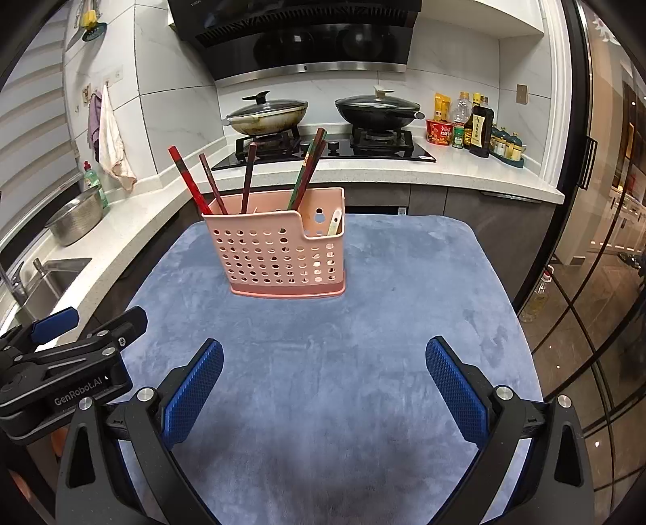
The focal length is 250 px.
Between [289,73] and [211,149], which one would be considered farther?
[211,149]

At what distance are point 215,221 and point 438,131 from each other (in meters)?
1.010

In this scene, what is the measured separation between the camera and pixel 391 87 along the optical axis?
90.8cm

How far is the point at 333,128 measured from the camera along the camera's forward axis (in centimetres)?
105.0

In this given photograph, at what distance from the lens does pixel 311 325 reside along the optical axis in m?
0.337

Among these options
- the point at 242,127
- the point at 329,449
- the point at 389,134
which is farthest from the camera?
the point at 389,134

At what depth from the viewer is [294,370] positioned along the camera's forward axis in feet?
0.942

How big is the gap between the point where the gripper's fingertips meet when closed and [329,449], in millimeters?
170

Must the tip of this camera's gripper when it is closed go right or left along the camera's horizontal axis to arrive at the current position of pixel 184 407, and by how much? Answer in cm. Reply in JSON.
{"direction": "left", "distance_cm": 4.9}

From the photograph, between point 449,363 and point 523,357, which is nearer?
point 449,363

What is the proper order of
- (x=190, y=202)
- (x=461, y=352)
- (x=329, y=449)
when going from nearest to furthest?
(x=329, y=449) → (x=461, y=352) → (x=190, y=202)

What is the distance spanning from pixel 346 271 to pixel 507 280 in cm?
89.0

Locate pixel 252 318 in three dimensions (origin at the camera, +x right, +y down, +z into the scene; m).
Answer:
(-0.106, 0.069, 0.350)

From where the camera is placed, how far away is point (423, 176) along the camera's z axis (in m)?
0.633

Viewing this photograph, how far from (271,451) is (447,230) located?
0.507 meters

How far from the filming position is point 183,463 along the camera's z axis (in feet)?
0.620

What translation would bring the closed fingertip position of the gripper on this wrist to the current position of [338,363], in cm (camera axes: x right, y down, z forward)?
(1.6, 7.5, 16.2)

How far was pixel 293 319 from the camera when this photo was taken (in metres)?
0.347

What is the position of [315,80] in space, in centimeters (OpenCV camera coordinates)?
(-4.3, -88.8, 91.5)

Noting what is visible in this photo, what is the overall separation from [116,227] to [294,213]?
59.9 cm

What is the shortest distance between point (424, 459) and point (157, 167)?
993 millimetres

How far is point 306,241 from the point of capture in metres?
0.309

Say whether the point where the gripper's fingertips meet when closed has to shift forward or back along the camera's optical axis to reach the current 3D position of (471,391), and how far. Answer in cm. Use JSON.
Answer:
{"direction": "back", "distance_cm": 6.4}

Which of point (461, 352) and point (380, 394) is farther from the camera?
point (461, 352)

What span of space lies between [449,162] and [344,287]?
640mm

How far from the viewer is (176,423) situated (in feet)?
0.195

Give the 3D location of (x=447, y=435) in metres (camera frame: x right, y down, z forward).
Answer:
(0.134, 0.179, 0.205)
